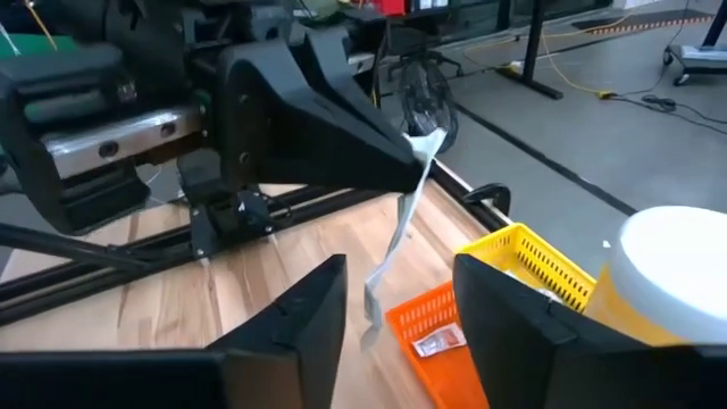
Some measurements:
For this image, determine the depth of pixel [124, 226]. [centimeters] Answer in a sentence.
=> Relative to the camera, pixel [124, 226] sits at a depth of 64.8 cm.
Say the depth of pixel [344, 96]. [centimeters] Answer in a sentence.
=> The depth of pixel [344, 96] is 15.2 cm.
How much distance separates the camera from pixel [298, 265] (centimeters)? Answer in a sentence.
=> The camera is separated from pixel [298, 265] by 55.0 cm.
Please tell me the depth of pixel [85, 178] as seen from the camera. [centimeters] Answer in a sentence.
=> From the viewpoint of this photo, pixel [85, 178] is 12.3 cm away.
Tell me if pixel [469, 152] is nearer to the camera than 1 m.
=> No.
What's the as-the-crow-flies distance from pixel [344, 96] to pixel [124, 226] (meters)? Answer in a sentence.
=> Going straight from pixel [344, 96] to pixel [124, 226] covers 0.659 m.
